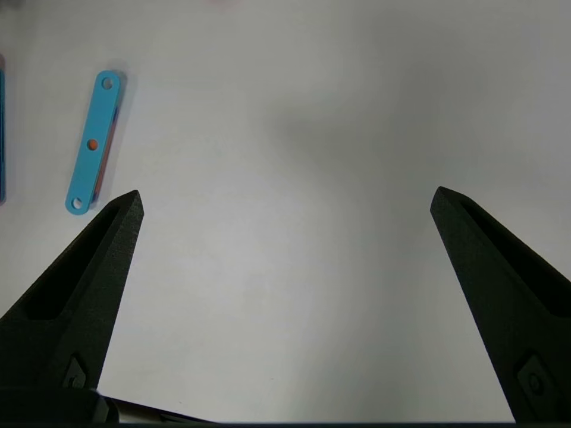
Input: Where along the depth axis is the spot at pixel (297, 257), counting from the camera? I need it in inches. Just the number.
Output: 12.6
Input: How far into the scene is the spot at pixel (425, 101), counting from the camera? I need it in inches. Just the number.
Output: 12.1
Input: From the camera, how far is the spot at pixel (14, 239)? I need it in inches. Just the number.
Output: 12.8
